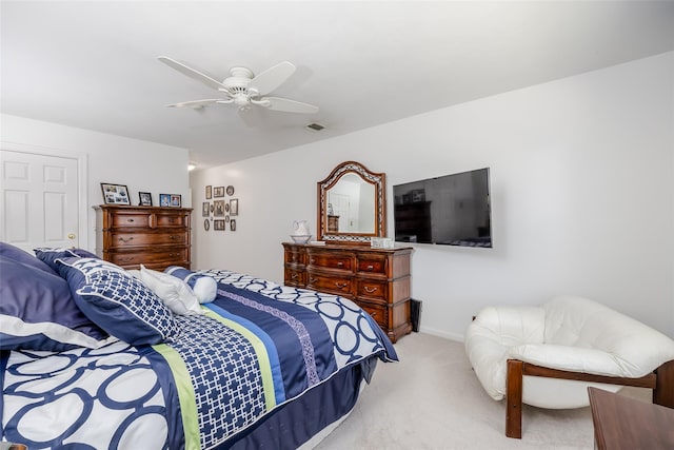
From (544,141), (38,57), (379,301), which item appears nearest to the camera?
(38,57)

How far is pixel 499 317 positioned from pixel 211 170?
5727 millimetres

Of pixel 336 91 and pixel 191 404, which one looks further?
pixel 336 91

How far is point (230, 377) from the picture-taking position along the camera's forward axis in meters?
1.25

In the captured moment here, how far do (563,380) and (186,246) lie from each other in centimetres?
425

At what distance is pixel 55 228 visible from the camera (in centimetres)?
371

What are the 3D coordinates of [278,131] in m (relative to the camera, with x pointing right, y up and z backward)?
(-0.75, 1.20, -3.99)

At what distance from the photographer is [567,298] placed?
235 centimetres

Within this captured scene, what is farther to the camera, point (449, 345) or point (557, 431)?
point (449, 345)

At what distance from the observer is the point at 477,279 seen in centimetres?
313

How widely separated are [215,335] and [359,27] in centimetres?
189

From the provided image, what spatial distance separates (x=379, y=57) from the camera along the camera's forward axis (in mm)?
2240

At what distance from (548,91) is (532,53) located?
64 centimetres

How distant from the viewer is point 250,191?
551cm

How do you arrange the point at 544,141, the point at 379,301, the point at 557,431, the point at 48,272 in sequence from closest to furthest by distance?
1. the point at 48,272
2. the point at 557,431
3. the point at 544,141
4. the point at 379,301

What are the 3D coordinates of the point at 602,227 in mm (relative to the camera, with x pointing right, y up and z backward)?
(2125, -17, -2502)

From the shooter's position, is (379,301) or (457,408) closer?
(457,408)

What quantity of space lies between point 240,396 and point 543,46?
2.79m

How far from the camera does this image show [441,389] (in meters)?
2.31

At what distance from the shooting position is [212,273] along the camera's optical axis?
2.76m

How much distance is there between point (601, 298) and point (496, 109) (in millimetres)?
1863

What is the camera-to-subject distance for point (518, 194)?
9.44ft

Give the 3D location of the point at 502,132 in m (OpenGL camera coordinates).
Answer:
(1.57, 0.88, -2.96)
